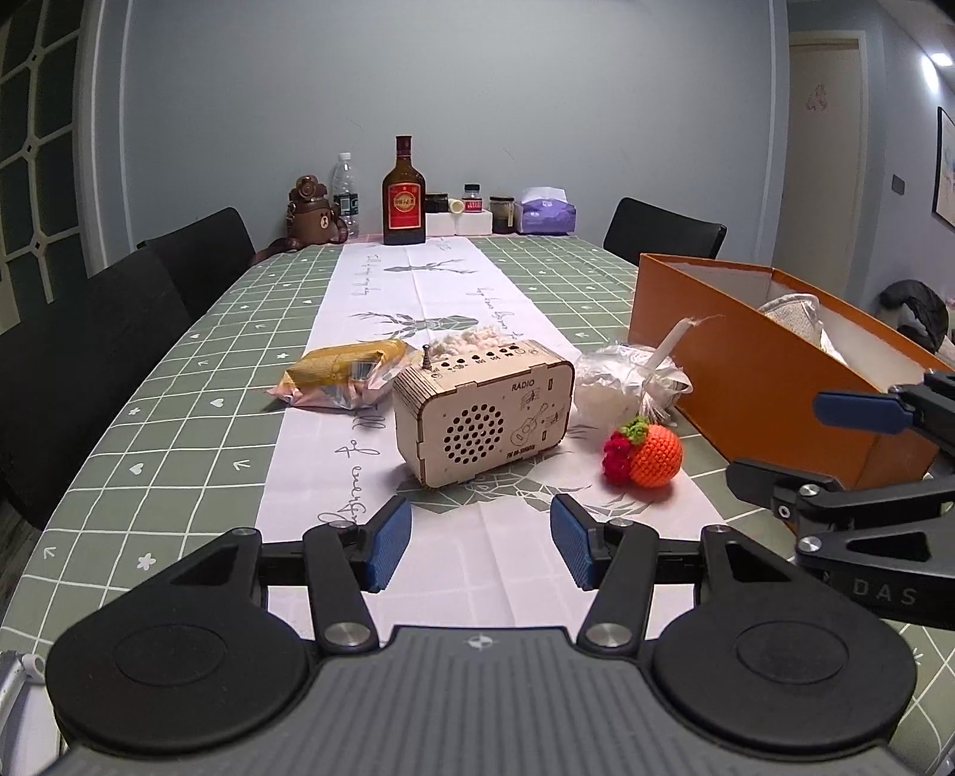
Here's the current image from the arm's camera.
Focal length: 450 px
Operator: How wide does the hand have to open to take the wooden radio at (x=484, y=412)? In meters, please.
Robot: about 0.078 m
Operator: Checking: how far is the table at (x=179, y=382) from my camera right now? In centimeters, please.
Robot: about 39.8 cm
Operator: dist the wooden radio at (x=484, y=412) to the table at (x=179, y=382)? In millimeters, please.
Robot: about 348 mm
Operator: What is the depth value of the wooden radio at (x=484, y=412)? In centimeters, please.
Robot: about 27.1 cm
